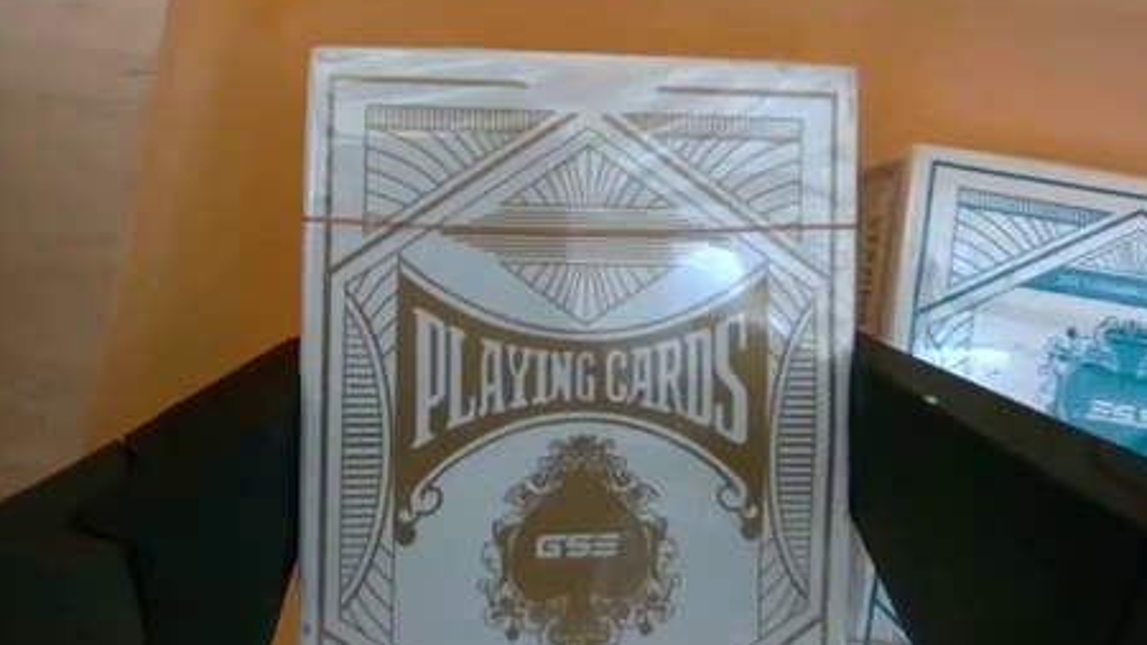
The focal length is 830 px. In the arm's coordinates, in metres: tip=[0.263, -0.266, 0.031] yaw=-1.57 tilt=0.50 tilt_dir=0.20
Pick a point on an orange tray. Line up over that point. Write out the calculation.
Orange tray: pixel (258, 44)
Where the gripper would land: (566, 367)
Error right in the picture ≈ -0.053 m
Error up in the picture ≈ 0.054 m
Picture right, in the arm's axes = (cos(yaw), sin(yaw)) = (cos(-1.57), sin(-1.57)) = (0.001, -1.000)
Picture up, in the arm's axes = (-sin(yaw), cos(yaw)) = (1.000, 0.001)
Move = error right * picture right + error up * picture up = -0.053 * (0.001, -1.000) + 0.054 * (1.000, 0.001) = (0.054, 0.053) m
New position = tip + move = (0.263, -0.266) + (0.054, 0.053) = (0.317, -0.213) m
Length of the move = sqrt(0.054^2 + 0.053^2) = 0.076 m
Lined up to begin with (within 0.02 m)? 0.076 >= 0.02, so no
